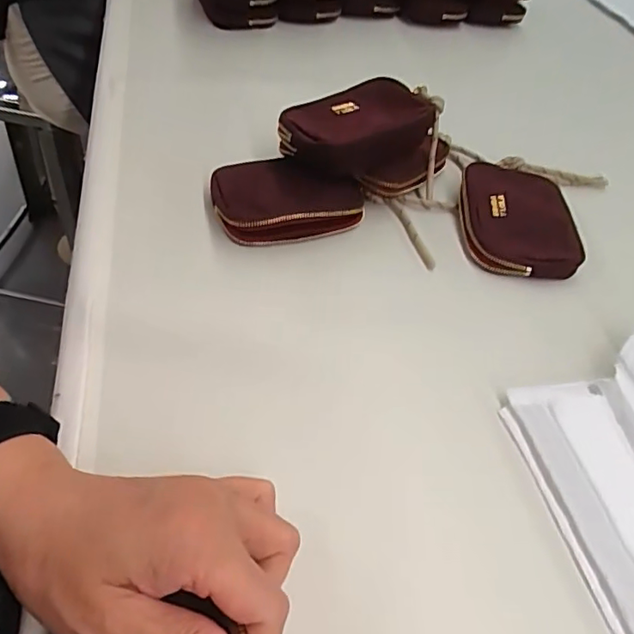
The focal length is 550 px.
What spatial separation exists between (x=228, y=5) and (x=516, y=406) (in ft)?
1.883

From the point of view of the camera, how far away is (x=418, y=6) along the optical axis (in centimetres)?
70.1

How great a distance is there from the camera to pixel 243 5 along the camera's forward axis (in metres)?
0.628

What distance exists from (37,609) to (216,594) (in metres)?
0.068

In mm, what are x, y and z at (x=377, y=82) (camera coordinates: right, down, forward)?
(53, -208, 480)

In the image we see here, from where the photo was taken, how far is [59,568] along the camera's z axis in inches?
8.21

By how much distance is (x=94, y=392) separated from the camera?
0.324 m

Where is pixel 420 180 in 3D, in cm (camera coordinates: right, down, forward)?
(8.7, -11.7, 47.1)

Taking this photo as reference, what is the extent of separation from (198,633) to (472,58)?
749mm

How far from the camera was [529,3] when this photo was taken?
2.412ft

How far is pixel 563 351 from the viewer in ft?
1.273

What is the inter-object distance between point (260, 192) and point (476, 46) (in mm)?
477

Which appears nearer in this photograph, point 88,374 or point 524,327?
point 88,374

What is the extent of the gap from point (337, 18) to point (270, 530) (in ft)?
2.149

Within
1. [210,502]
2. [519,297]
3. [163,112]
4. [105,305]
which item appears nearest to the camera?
[210,502]

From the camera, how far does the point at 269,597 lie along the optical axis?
0.722ft

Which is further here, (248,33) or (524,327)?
(248,33)

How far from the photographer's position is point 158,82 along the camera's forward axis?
593 mm

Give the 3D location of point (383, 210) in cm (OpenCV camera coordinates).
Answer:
(5.6, -9.1, 46.7)

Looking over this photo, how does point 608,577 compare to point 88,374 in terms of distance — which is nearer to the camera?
point 608,577

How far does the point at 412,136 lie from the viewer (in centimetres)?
44.8

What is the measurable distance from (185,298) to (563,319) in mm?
271

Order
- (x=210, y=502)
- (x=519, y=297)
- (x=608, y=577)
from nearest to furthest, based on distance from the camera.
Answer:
(x=210, y=502) → (x=608, y=577) → (x=519, y=297)
